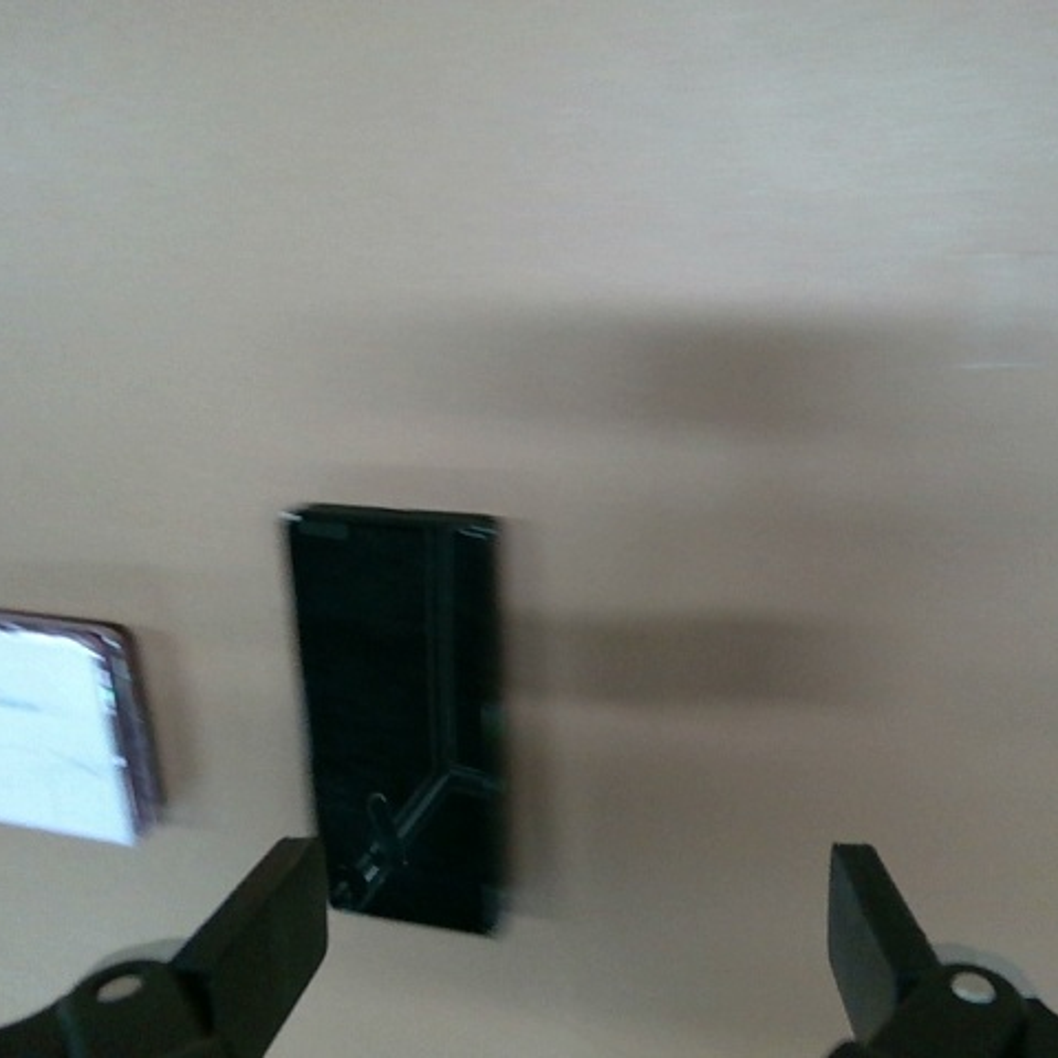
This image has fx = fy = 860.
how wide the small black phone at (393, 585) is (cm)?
~6.9 centimetres.
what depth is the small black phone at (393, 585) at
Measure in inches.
~10.9 inches.
